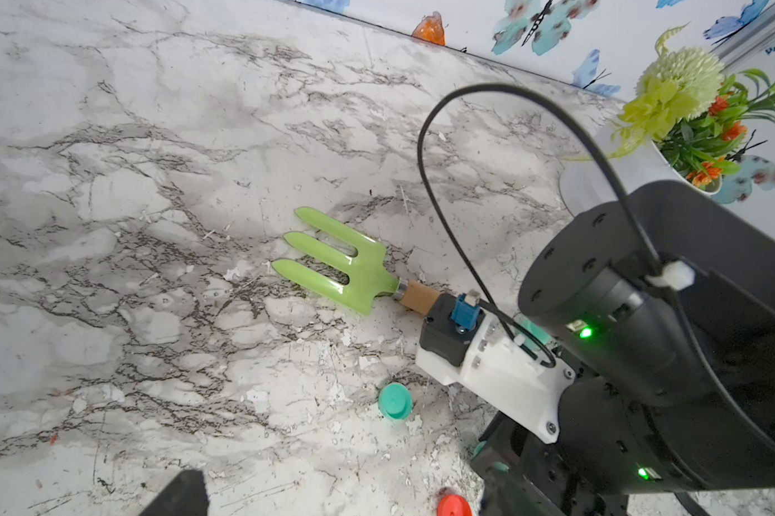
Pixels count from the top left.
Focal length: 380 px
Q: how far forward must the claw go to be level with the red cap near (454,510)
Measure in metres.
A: about 0.115 metres
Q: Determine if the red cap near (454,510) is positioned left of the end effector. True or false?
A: false
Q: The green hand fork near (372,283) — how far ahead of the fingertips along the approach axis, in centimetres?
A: about 22.2 centimetres
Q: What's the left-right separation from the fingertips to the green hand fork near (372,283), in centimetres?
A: right by 3.0 centimetres
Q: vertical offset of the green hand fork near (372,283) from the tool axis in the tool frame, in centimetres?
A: down by 6.6 centimetres
